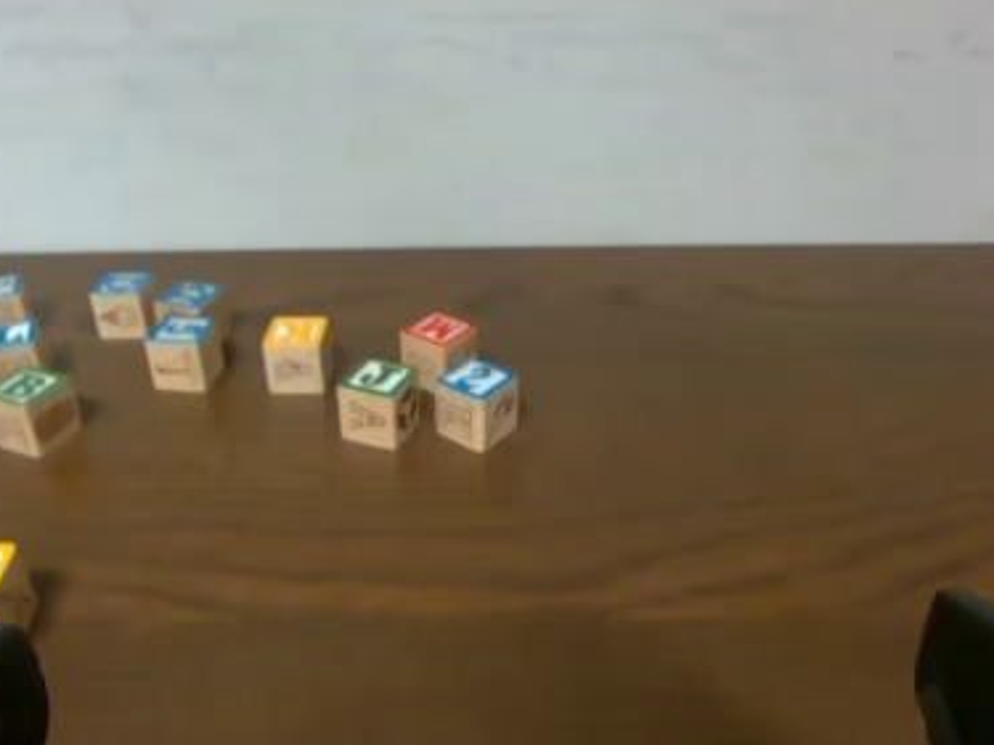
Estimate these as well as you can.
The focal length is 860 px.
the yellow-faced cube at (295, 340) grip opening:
0.03 meters.
